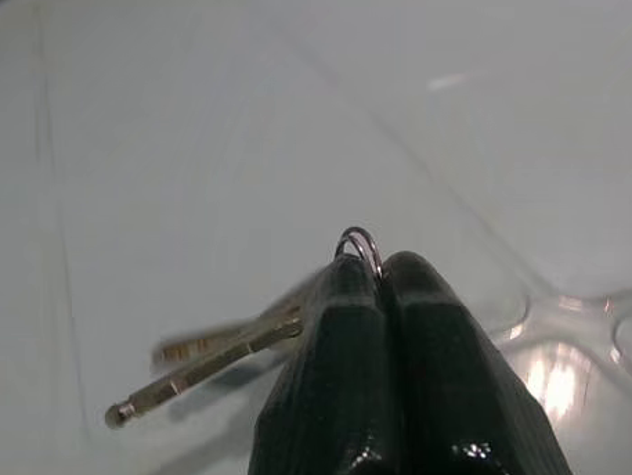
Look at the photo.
Prompt: i need the depth for the spot at pixel (430, 61)
Report lengths in millimetres. No need to be exact.
Response: approximately 235 mm

Prompt: What's the distance to the spot at pixel (257, 180) from the camera position (millimetres)? No need to be exact.
Response: approximately 188 mm

Prompt: Along the camera's optical axis, how much farther is the spot at pixel (314, 56) than the spot at pixel (216, 366) (millimetres)? No need to be exact.
Response: approximately 133 mm

